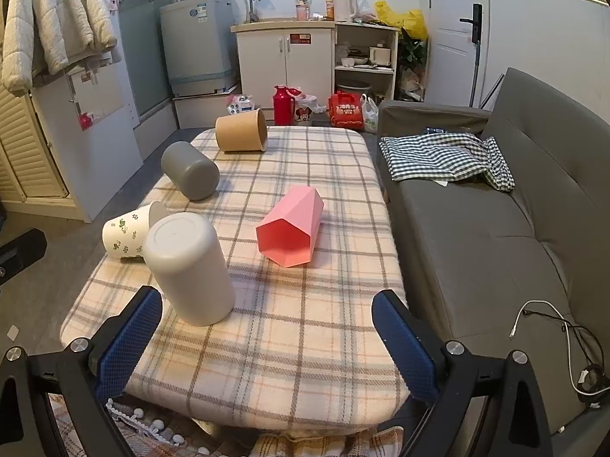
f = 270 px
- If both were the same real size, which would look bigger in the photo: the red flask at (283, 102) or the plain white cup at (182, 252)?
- The plain white cup
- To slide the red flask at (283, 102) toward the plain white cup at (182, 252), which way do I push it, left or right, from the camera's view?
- Left
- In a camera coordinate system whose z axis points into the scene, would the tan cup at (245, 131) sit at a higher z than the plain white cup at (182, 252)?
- Yes
